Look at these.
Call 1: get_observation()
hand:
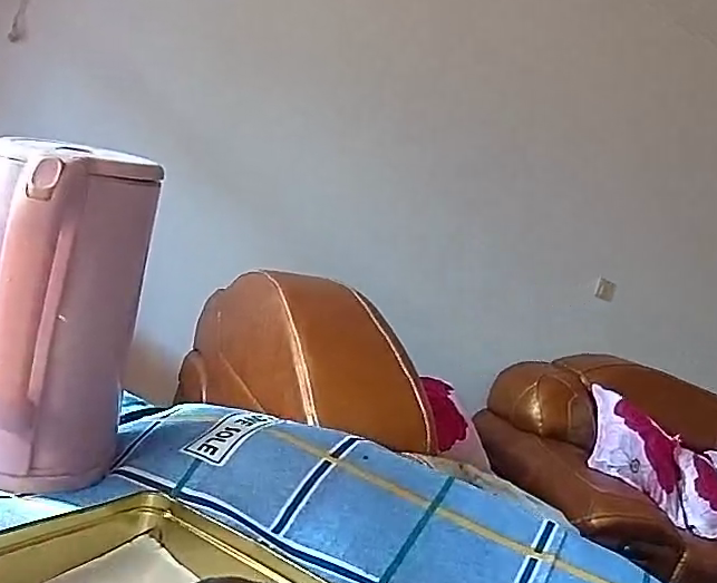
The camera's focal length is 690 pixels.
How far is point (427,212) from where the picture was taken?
Roughly 8.8 feet from the viewpoint.
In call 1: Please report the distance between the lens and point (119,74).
Approximately 7.7 feet.
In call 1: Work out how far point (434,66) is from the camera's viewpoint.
It's about 8.6 feet away.
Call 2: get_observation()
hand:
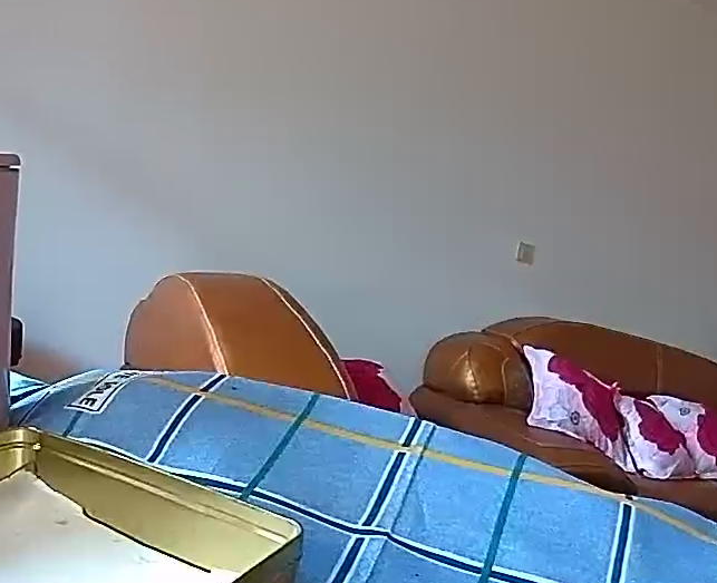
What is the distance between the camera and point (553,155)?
10.0 feet, roughly.
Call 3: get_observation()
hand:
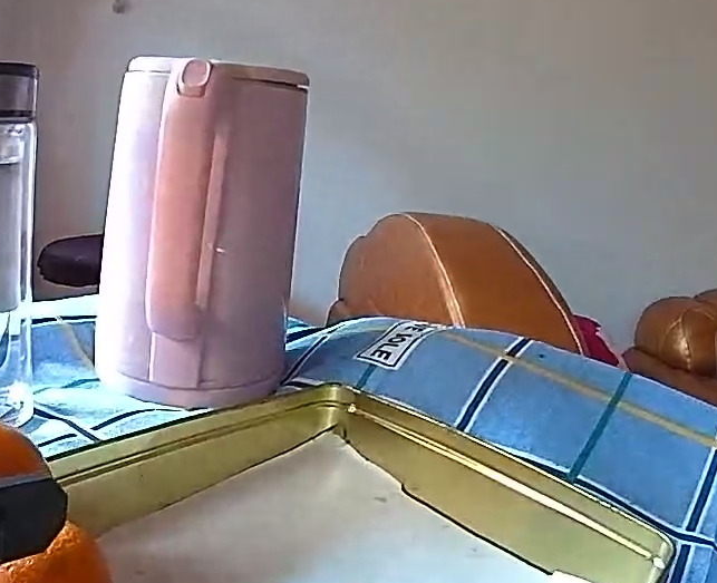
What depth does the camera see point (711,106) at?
8.3 feet from the camera.
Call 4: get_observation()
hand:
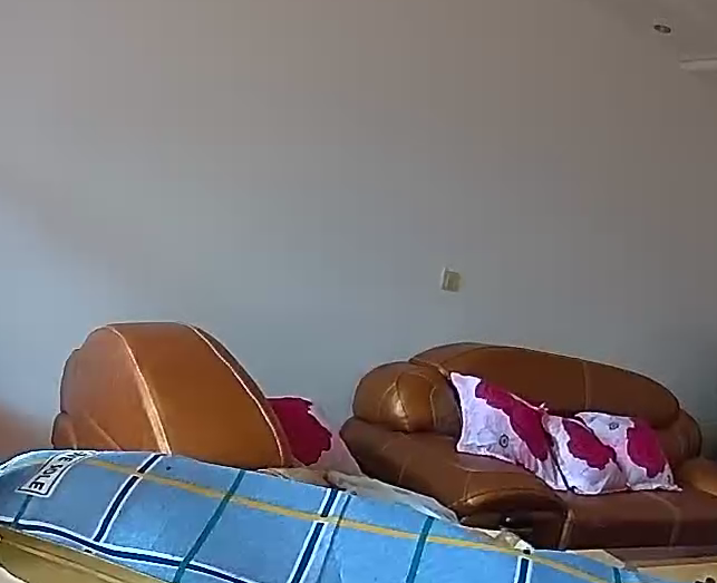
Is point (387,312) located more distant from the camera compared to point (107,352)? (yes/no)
yes
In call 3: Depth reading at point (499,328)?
It's 4.2 feet away.
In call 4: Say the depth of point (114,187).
8.2 feet.
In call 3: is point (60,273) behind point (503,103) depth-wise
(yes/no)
no
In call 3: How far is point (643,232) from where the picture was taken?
Somewhere near 8.6 feet.
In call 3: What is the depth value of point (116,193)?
That's 1.4 feet.
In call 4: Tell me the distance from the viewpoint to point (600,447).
8.8 feet, roughly.
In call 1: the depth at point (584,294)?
The camera is 9.5 feet from point (584,294).
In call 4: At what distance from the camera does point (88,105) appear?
Depth: 8.0 feet.
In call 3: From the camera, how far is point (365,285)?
I'd say 6.2 feet.
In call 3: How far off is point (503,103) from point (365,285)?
They're about 3.6 feet apart.
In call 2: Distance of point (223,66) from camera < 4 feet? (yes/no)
no
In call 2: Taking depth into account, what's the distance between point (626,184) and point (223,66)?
The distance is about 6.3 feet.
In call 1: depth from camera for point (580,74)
The camera is 9.1 feet from point (580,74).
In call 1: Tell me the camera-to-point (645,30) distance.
Around 9.2 feet.
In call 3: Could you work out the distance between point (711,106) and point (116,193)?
Best guess: 9.1 feet.
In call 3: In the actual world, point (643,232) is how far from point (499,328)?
Close to 5.4 feet.
